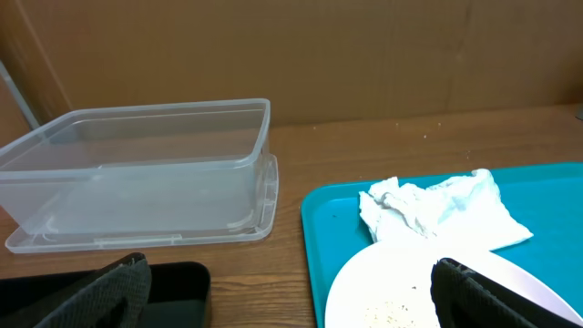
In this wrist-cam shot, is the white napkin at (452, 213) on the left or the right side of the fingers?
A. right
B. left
A.
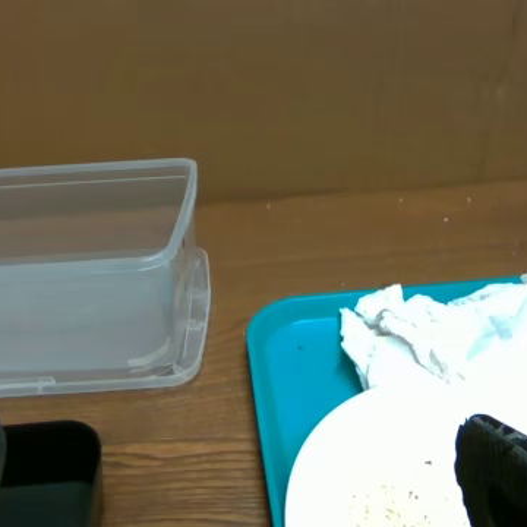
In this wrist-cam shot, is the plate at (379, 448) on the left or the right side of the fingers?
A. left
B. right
B.
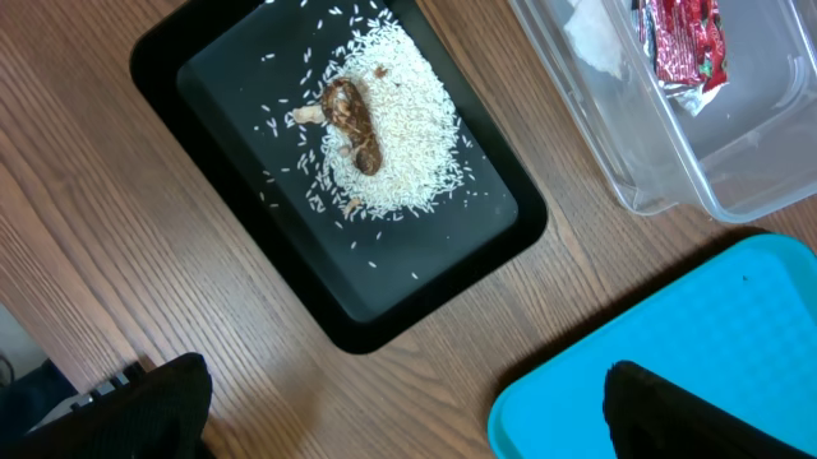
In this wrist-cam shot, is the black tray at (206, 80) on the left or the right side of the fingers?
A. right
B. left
B.
